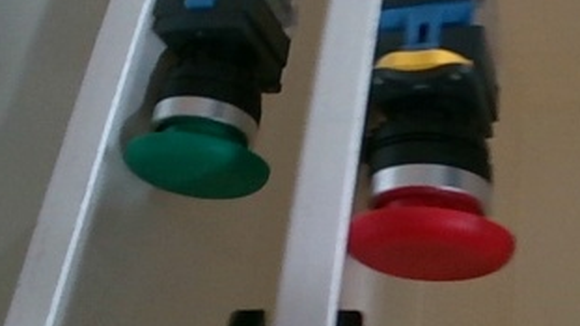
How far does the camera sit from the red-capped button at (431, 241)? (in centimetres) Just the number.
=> 15.2
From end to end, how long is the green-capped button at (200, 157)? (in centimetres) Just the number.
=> 3.4
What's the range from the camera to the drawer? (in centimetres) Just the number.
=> 16.9
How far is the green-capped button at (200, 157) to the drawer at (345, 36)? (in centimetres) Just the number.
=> 4.7
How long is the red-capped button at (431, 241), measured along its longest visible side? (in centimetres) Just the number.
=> 3.5
